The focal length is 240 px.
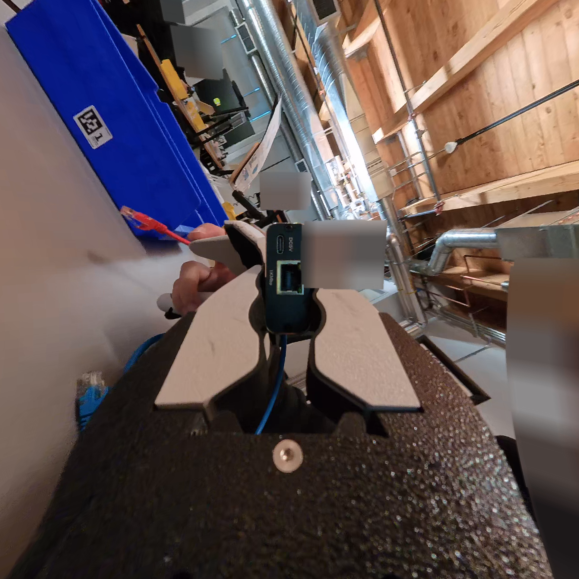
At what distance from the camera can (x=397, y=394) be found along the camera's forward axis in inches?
2.55

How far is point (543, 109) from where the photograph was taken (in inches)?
80.55

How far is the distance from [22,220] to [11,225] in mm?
12

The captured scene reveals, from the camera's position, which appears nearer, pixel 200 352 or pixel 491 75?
pixel 200 352

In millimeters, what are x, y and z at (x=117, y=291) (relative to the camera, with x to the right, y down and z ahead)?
(-173, 2, 244)

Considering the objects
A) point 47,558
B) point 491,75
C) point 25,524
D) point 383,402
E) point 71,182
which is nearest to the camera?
point 47,558

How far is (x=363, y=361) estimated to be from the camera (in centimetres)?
7.4

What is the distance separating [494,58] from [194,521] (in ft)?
11.697

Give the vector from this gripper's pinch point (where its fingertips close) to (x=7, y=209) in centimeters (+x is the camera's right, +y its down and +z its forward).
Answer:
(-20.5, -4.7, 3.4)

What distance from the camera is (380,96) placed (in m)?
3.769

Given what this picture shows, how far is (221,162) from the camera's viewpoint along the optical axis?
478.7cm

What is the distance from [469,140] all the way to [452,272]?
1.670 meters

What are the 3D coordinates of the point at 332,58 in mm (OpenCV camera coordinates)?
(547, -2961, 3116)

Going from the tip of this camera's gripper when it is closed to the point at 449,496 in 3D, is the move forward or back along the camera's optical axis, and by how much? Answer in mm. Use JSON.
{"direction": "back", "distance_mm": 99}

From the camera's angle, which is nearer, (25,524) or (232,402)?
(232,402)

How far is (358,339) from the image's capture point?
0.266ft

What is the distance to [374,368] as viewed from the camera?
0.072m

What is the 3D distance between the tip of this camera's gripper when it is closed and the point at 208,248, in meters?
0.075

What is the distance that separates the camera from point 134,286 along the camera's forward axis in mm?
276

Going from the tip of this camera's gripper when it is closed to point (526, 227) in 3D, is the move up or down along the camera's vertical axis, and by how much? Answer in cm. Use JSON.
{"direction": "up", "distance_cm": 45.2}

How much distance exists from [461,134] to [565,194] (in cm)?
126.9

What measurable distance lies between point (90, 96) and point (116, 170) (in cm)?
8.3

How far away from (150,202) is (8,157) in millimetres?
127

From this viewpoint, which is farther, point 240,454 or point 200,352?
point 200,352

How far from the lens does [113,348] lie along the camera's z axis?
207mm

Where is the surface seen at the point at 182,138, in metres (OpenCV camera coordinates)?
(-0.213, -0.301, 0.485)

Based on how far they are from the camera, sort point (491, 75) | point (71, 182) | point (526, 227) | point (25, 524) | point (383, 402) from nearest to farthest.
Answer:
point (383, 402) < point (25, 524) < point (71, 182) < point (526, 227) < point (491, 75)
